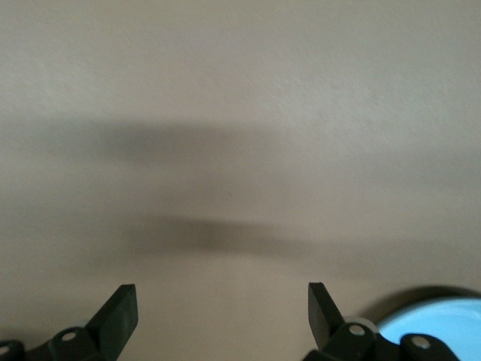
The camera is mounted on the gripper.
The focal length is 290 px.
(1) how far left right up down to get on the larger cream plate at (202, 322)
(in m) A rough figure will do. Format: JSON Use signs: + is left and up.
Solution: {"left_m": null, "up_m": null}
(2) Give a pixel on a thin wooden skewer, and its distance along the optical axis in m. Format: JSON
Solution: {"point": null, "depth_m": null}
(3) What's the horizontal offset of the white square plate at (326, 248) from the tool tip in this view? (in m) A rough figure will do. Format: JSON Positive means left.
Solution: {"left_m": null}
